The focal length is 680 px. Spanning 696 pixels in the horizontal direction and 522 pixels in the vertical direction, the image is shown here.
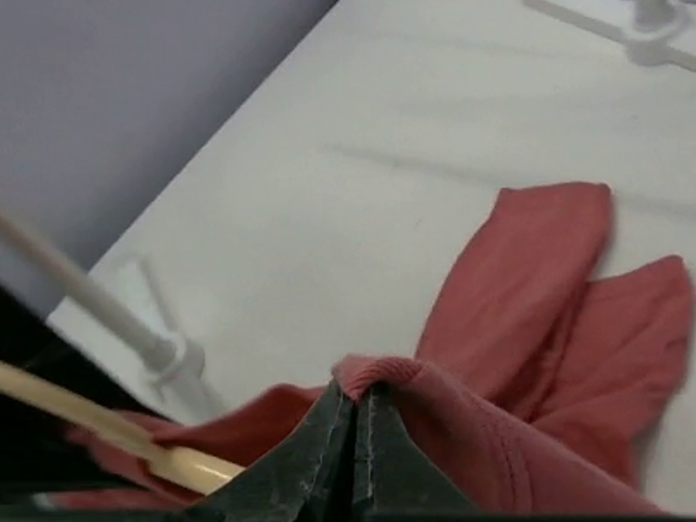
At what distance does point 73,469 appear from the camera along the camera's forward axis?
226 mm

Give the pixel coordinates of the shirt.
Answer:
[405,381]

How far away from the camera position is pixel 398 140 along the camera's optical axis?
708mm

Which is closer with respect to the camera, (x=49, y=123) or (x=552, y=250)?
(x=552, y=250)

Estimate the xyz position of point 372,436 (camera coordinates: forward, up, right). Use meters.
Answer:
(0.103, -0.027, 0.004)

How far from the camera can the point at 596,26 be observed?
2.153 feet

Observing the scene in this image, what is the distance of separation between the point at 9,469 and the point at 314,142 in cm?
59.9

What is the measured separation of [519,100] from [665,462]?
0.383m

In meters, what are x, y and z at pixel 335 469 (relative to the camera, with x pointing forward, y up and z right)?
(0.092, -0.029, -0.002)

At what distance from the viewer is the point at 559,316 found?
48.0cm

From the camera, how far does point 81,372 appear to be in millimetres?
231

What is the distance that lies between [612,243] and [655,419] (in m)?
0.149

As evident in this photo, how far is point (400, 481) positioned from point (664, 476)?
0.376 meters

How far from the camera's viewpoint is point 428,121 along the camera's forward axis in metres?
0.704

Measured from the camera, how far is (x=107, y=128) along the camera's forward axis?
2.758 feet

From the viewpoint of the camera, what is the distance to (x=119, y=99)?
840 millimetres

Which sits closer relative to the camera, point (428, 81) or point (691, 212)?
point (691, 212)

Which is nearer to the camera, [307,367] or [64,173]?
[307,367]
